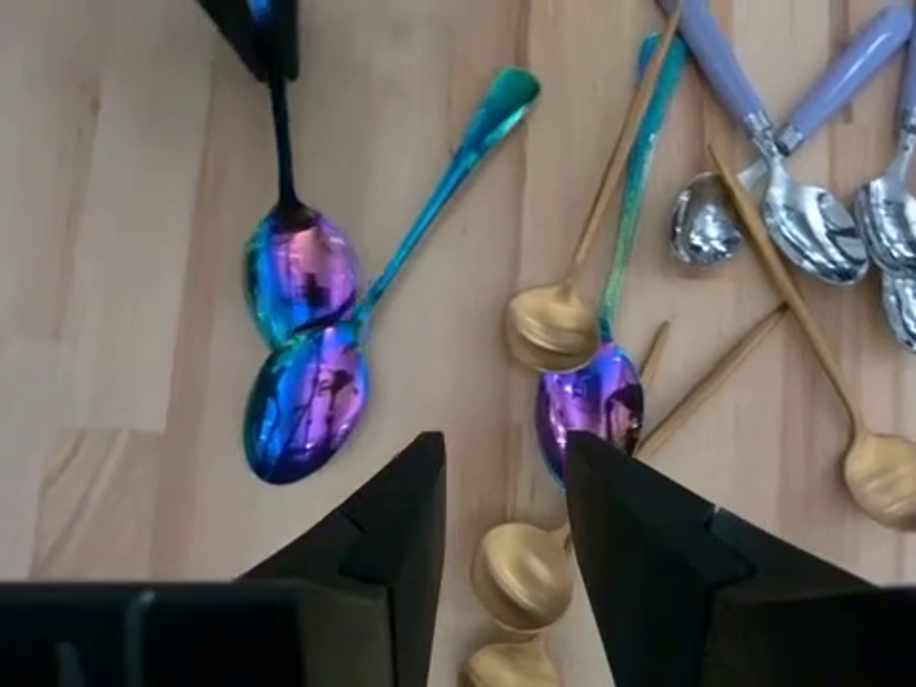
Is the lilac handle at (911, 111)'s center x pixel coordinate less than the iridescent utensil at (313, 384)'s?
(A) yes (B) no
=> (B)
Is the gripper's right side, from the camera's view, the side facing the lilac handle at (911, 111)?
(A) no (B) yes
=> (B)
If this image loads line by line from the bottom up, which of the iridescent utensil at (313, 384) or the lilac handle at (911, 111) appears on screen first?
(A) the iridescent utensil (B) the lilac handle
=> (A)
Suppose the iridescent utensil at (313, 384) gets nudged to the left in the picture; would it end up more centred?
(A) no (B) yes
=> (A)
